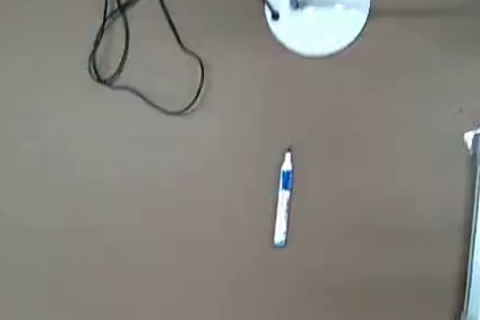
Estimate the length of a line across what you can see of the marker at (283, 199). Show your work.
Physical span: about 13.8 cm
Edges: (279, 247), (289, 148)
Span in pixels = sqrt((289 - 279)^2 + (247 - 148)^2) = 100 px
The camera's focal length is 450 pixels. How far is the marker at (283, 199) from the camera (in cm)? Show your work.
Distance = focal length * physical span / span in pixels = 450 * 13.8 / 100 = 62.1 cm
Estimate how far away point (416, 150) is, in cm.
60.6
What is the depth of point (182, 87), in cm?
61.7
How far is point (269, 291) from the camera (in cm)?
63.6
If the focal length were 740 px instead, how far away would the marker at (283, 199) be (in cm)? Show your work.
Distance = focal length * physical span / span in pixels = 740 * 13.8 / 100 = 102.1 cm
